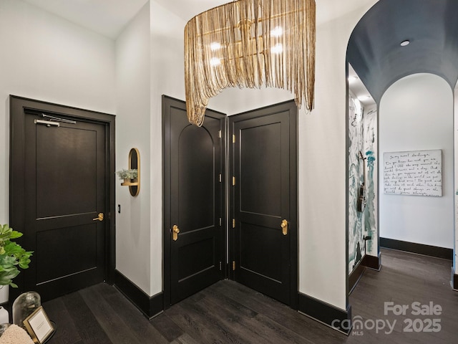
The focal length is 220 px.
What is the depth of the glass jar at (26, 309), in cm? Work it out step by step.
Endpoints: (38, 292), (12, 323)
True size ≈ 21.8 cm
Size in pixels = √((38 - 12)² + (323 - 292)²) = 40 px
Depth = focal length × true size / size in pixels = 220 × 21.8 / 40 = 119.9 cm
